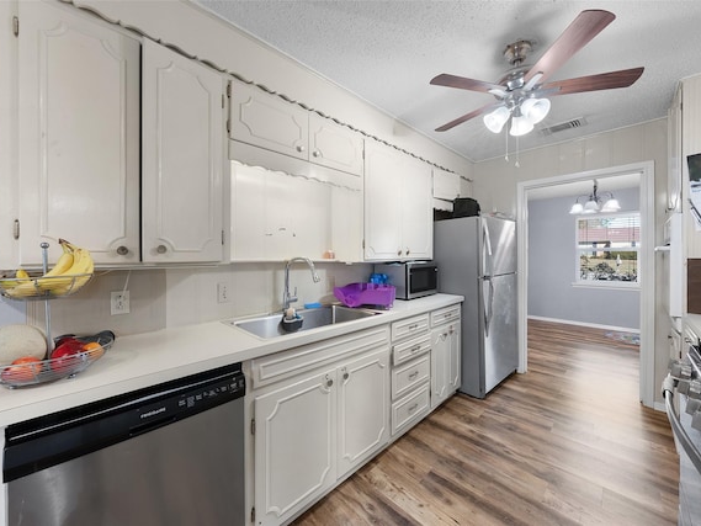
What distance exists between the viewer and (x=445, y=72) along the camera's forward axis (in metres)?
1.84

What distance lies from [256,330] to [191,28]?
5.12ft

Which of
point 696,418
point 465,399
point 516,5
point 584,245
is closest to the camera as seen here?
point 696,418

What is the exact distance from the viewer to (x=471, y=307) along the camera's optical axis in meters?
2.62

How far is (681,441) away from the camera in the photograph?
2.61 ft

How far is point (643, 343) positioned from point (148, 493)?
3590mm

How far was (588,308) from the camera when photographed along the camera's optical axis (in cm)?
501

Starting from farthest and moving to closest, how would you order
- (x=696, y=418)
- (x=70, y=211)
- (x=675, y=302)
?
(x=675, y=302) → (x=70, y=211) → (x=696, y=418)

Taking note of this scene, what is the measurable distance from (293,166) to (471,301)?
6.27 feet

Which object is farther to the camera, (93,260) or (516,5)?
(516,5)

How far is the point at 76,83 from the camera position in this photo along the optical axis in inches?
42.5

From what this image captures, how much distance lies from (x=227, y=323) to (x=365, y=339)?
782mm

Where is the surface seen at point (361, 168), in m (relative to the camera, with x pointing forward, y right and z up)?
(2.15, 0.08, 0.70)

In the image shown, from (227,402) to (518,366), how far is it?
10.3 ft

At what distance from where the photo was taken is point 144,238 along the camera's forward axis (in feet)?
3.98

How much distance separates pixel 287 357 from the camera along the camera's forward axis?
133 centimetres

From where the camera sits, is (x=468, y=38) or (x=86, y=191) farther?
(x=468, y=38)

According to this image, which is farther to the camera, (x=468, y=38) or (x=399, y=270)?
(x=399, y=270)

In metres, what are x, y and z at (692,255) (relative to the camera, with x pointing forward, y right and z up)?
(1.84, 2.21, 0.05)

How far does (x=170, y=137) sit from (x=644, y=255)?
11.9 ft

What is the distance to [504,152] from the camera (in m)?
3.23

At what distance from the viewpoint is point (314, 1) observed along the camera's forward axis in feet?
4.50

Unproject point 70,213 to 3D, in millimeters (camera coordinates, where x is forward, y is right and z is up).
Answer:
(1073, -1007, 177)
